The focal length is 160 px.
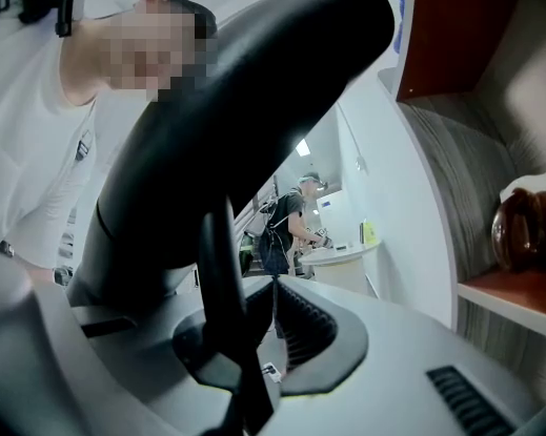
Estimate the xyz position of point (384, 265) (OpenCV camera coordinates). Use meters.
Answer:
(0.825, 0.373, 1.030)

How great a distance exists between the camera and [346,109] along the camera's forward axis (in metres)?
1.047

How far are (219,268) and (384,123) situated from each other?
2.524 ft

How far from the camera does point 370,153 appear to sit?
0.834 metres

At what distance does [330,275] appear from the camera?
783 mm

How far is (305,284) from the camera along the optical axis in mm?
100

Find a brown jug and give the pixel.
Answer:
[537, 231]

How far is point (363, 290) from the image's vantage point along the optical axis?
0.757m

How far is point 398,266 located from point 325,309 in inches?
37.91

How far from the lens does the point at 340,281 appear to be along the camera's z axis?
0.764m

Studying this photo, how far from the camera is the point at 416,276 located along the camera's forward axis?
510mm

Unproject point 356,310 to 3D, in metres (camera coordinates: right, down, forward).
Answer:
(0.039, 0.046, 0.067)

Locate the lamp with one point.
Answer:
[218,281]

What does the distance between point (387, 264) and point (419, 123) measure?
1.124 metres

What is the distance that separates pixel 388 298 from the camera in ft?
3.195
